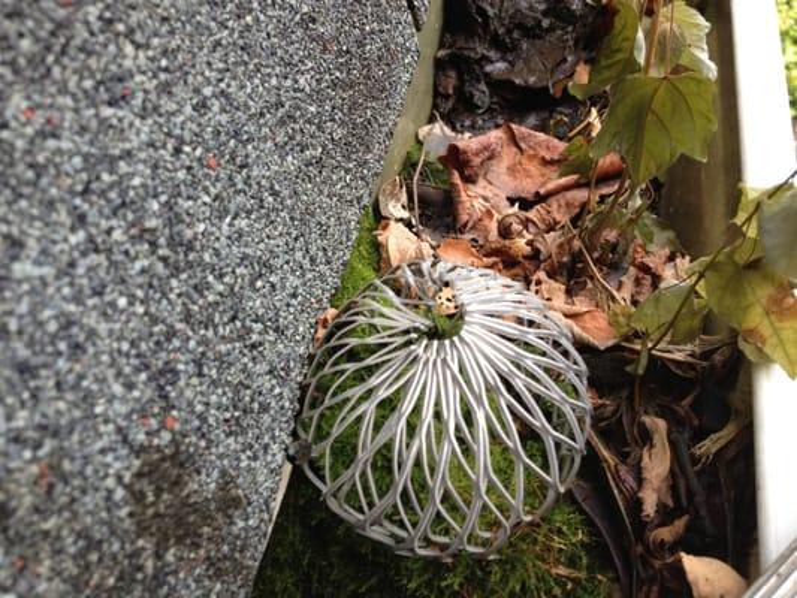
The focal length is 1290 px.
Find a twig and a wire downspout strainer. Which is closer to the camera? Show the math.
Twig: pixel (414, 187), depth ≈ 39.9 cm
Wire downspout strainer: pixel (444, 410), depth ≈ 29.7 cm
Depths: 29.7 < 39.9
Answer: wire downspout strainer
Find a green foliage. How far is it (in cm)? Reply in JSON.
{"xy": [658, 121], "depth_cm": 33.1}
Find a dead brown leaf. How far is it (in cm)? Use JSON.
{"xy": [498, 171], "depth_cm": 40.7}
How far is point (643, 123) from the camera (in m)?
0.33
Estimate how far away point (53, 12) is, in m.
0.25
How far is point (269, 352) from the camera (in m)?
0.30
